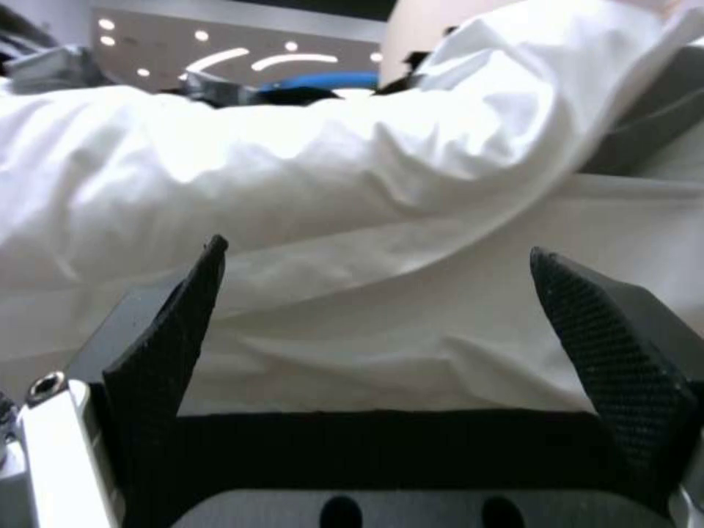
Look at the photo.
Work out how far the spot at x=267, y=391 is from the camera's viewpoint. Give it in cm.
34.2cm

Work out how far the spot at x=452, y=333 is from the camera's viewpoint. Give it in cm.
33.4cm

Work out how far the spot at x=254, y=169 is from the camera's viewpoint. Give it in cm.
28.8cm

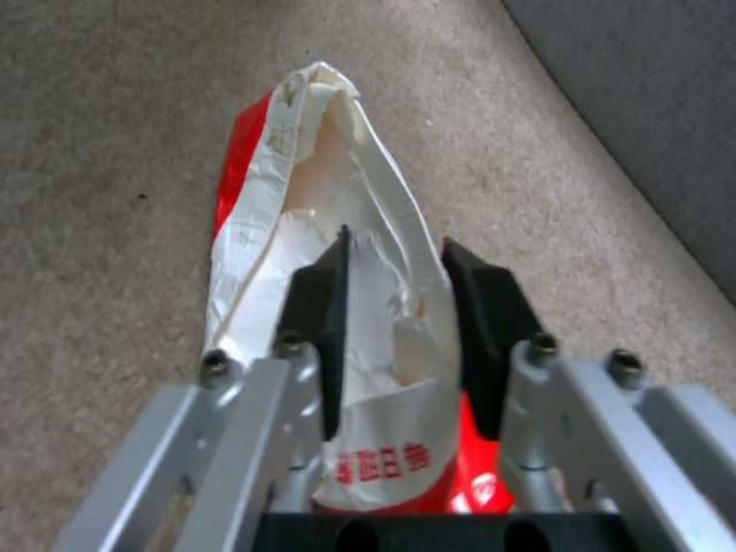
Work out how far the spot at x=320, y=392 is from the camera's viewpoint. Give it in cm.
8.5cm

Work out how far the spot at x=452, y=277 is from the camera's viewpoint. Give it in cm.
11.1cm

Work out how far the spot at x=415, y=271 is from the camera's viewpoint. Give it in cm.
11.6cm

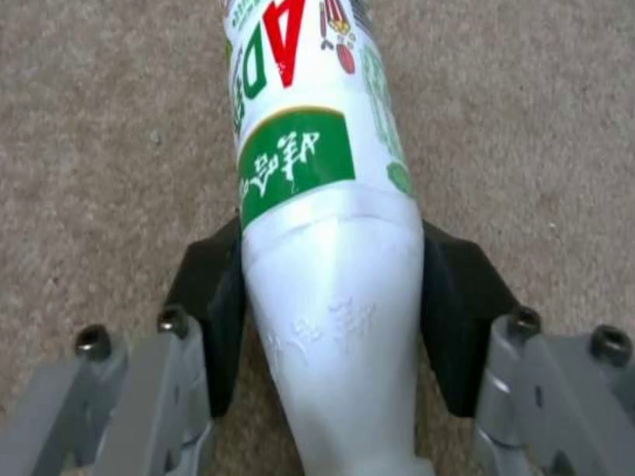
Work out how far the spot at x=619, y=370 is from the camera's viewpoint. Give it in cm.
7.7cm

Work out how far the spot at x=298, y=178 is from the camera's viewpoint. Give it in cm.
10.1cm

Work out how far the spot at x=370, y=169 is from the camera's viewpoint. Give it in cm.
10.4cm

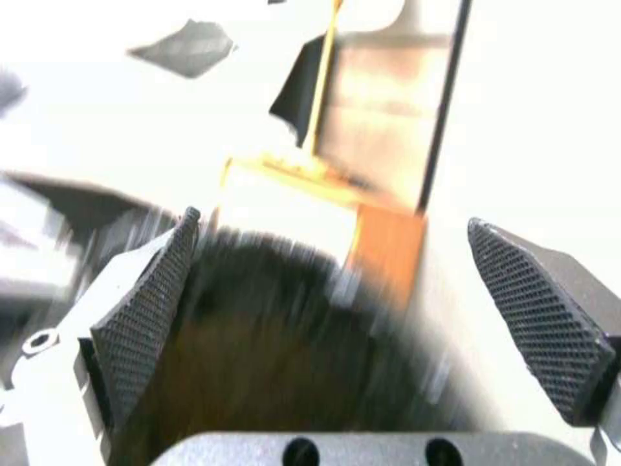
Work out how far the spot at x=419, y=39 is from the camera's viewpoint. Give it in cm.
76.2cm

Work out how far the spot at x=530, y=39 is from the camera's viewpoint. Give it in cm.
60.6cm

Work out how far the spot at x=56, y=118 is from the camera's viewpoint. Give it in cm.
43.8cm

